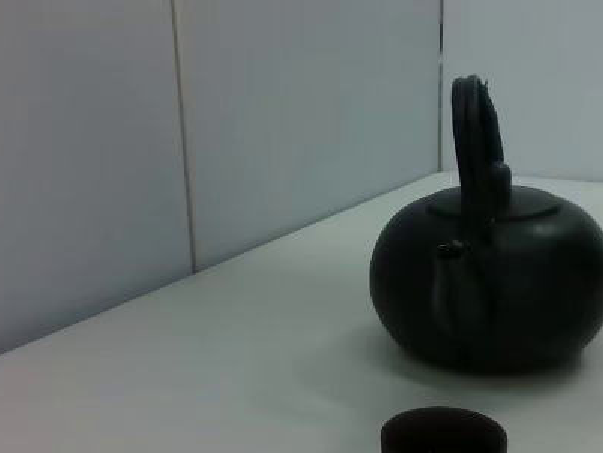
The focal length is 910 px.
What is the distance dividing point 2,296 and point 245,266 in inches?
7.88

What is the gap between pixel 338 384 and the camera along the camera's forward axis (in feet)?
1.602

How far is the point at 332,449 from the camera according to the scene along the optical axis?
0.419 m

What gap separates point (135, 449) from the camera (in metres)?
0.430

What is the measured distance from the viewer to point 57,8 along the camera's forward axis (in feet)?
1.843

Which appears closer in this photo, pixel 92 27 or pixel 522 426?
pixel 522 426

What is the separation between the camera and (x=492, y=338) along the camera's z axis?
0.458m

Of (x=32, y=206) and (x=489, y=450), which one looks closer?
(x=489, y=450)

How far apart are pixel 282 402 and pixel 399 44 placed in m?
0.516

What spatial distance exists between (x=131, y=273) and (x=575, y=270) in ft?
1.024

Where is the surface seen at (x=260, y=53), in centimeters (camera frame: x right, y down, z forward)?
(-3.2, -13.6, 72.4)

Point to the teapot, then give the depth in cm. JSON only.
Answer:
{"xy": [492, 281], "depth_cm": 45.3}

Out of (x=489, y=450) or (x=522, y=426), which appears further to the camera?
(x=522, y=426)

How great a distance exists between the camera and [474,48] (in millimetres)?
956

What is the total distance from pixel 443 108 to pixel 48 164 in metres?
0.526

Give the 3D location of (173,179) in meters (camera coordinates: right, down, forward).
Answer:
(-0.093, -0.034, 0.662)

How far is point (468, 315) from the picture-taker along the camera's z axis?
44.6cm

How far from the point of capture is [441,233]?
18.68 inches
